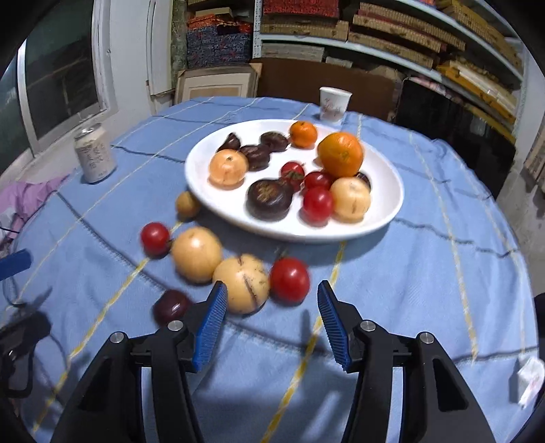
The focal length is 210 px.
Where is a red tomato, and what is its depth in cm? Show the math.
Location: (290, 280)
Edge pixels: (269, 281), (310, 281)
Span in the image = 310 - 269 = 41 px
Real span ~ 2.8 cm
Distance = focal length * real span / span in the image = 210 * 2.8 / 41 = 14.3 cm
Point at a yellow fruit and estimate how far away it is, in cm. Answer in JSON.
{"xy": [244, 284], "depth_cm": 12.6}
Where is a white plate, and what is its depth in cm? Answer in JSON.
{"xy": [385, 218], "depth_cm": 16.5}
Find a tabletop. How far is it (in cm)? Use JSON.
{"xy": [426, 273], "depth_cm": 16.7}
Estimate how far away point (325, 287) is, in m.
0.109
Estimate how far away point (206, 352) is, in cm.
7.3
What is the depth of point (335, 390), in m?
0.105
